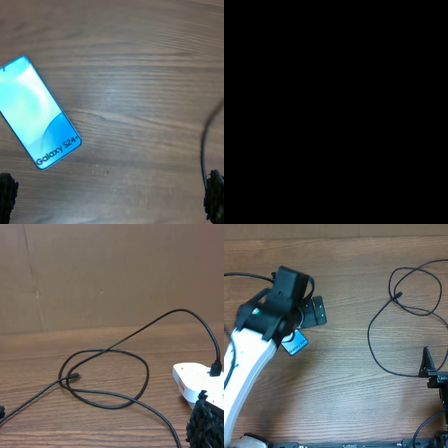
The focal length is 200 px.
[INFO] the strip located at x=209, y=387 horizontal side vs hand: Right.
